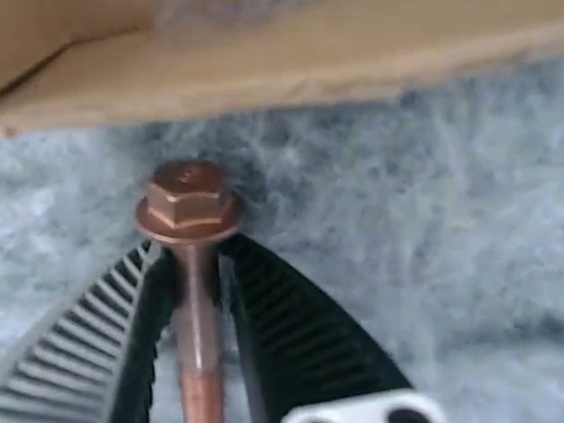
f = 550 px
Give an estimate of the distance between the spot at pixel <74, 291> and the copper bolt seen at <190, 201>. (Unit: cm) 2.8 centimeters
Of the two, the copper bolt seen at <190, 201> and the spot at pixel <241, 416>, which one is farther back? The spot at pixel <241, 416>
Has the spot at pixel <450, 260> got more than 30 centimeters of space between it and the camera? No
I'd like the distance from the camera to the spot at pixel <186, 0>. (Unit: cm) 9.5 centimeters
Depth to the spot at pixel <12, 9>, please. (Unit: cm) 7.5 centimeters
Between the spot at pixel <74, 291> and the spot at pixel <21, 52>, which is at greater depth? The spot at pixel <74, 291>
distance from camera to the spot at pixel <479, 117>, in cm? 11.1 centimeters
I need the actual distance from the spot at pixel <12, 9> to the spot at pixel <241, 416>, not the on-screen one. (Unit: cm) 11.5 centimeters
